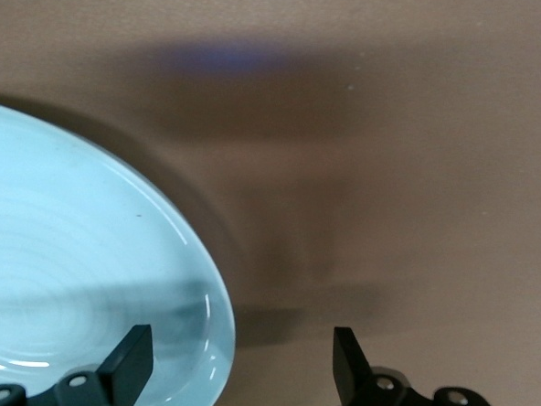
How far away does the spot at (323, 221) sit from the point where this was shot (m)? The spot at (323, 221) sits about 0.139 m away.
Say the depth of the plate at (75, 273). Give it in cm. 14.4 cm or so.
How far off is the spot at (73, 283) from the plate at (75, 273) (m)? It's about 0.005 m.
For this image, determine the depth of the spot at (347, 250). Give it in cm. Maybe 14.5 cm.
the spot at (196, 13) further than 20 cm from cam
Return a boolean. false
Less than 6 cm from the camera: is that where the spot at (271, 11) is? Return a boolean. false
